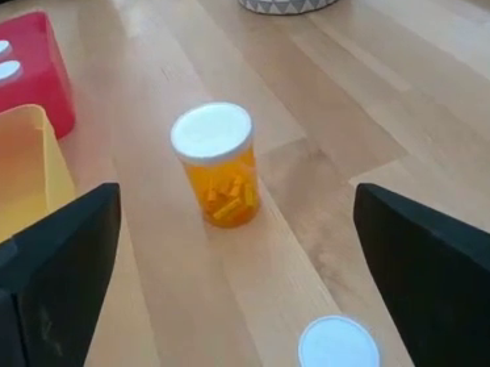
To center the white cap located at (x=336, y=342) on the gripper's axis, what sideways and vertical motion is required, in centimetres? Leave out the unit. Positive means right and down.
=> 3.5, 6.0
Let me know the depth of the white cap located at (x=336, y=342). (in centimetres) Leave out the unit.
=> 14.0
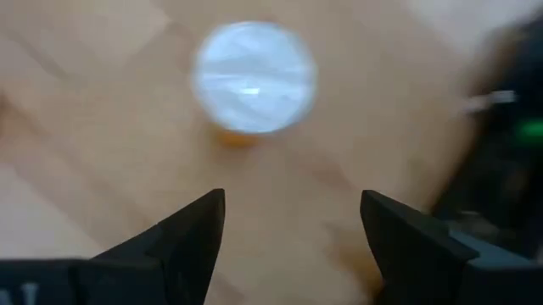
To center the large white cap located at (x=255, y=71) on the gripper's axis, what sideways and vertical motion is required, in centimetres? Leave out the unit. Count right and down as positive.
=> -1.6, -4.8
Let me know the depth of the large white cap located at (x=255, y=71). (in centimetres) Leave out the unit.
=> 10.3
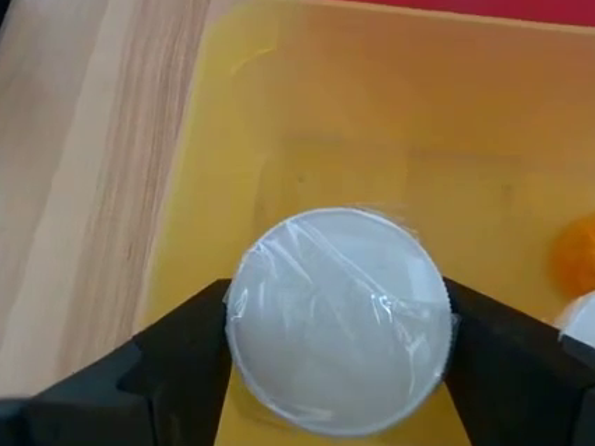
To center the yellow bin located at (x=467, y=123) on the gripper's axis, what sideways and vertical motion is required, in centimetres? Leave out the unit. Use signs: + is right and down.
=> 5.0, -3.2
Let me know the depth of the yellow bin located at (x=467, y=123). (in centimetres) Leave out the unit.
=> 15.7
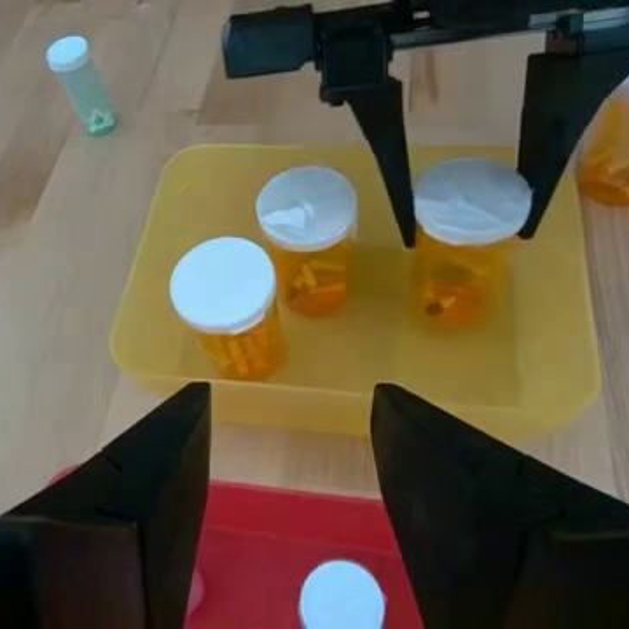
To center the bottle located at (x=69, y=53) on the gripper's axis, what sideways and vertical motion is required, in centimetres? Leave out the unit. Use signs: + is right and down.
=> -11.8, -9.3
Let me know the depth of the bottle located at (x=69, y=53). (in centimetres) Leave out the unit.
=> 35.1
